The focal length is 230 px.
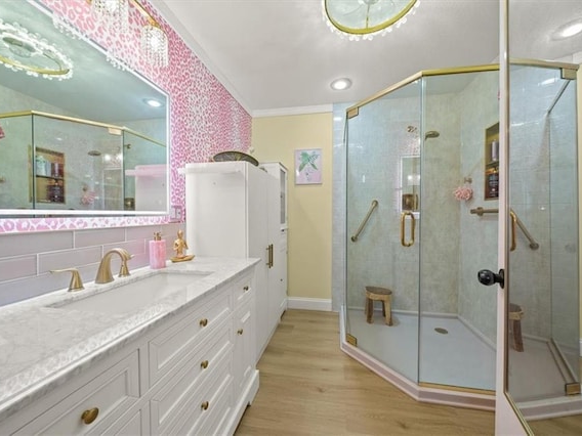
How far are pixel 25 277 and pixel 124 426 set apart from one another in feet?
2.23

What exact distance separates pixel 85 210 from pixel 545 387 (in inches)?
78.6

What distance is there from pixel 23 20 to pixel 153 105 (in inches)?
23.3

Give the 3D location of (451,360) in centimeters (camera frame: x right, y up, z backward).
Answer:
(127, -113, -176)

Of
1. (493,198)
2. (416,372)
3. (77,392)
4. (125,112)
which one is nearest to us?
(77,392)

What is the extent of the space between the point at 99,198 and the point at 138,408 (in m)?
0.97

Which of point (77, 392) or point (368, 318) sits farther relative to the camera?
point (368, 318)

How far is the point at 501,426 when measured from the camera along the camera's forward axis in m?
0.91

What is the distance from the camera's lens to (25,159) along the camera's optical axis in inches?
35.8

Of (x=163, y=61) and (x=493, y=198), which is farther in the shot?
(x=493, y=198)

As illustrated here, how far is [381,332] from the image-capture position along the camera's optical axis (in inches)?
87.3

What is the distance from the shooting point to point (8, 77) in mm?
878

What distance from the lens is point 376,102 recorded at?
88.5 inches

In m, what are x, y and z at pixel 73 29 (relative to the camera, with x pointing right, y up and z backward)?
(-0.97, 0.85, -1.08)

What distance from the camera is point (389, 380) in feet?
5.46

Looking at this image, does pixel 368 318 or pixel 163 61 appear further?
pixel 368 318

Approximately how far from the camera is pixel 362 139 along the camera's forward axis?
8.33 ft

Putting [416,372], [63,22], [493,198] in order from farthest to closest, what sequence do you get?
[493,198]
[416,372]
[63,22]

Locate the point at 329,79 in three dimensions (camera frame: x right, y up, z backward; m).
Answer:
(0.40, 1.42, -2.34)

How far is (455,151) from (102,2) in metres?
2.93

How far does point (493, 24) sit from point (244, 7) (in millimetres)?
1767

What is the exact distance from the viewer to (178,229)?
171cm

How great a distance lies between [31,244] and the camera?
3.00 ft
